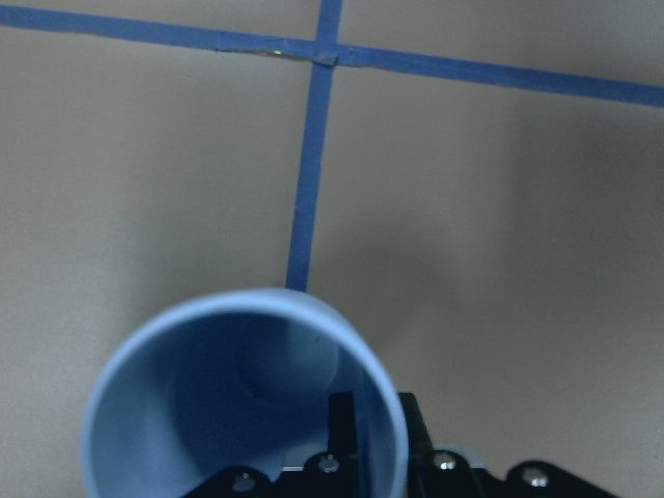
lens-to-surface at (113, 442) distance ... 13.1cm
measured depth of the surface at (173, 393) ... 16.9cm
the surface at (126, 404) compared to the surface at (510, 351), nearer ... the surface at (126, 404)
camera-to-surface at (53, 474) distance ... 21.7cm
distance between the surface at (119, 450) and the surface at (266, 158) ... 13.6cm
